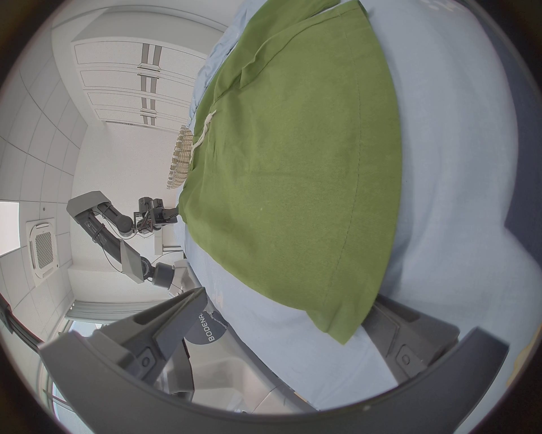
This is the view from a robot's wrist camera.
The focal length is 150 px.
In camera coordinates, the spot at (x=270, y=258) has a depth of 108 mm.
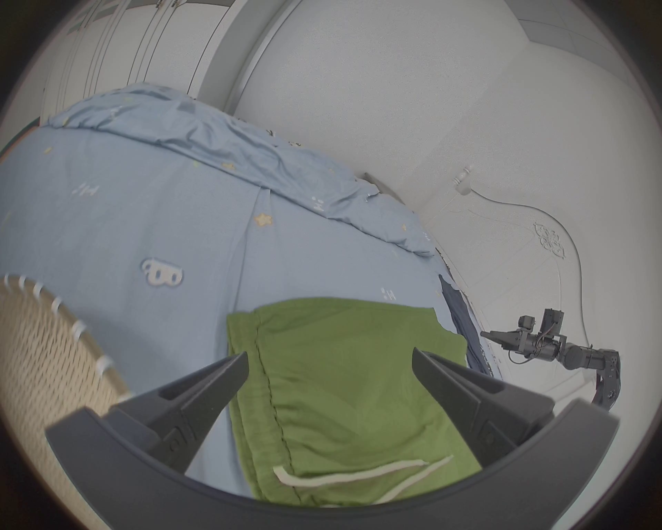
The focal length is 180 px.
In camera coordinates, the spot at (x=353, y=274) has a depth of 363 mm.
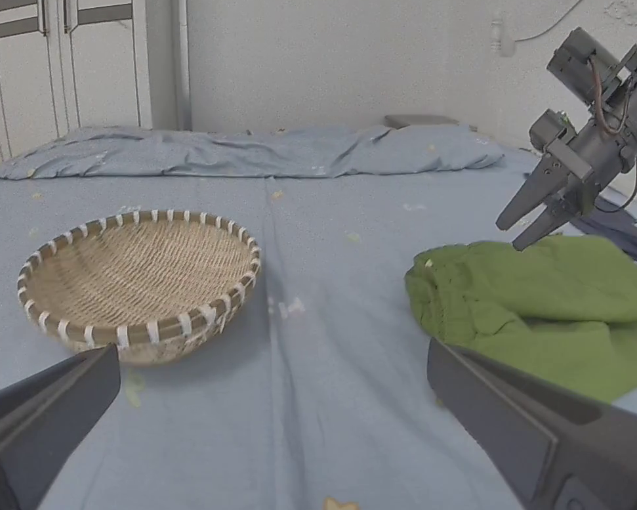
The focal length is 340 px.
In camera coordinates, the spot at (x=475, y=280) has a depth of 413 mm.
